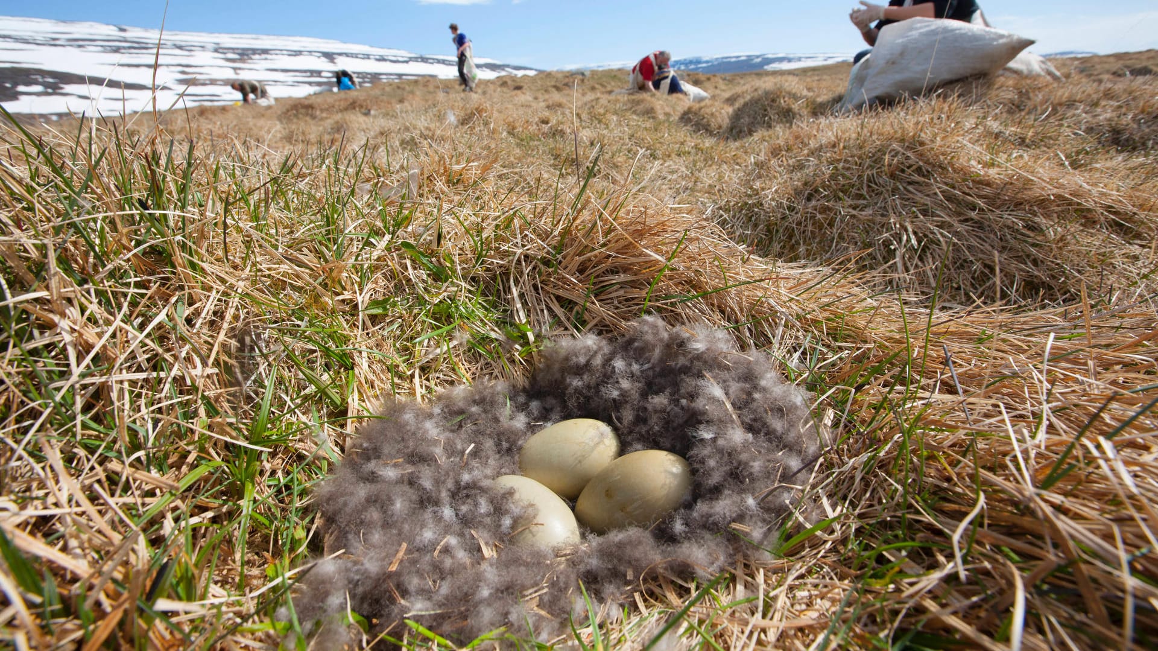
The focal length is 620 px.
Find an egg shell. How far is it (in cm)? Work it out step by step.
Pixel: (635, 492)
Edges: (576, 516), (690, 467)
Size in pixels = √((690 − 576)² + (516 − 467)²) = 124 px
True size ≈ 7.5 cm
Distance from the camera = focal length × true size / size in pixels = 620 × 7.5 / 124 = 37.5 cm
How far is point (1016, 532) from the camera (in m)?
0.29
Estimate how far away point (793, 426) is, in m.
0.38
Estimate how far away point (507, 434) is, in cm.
43.2
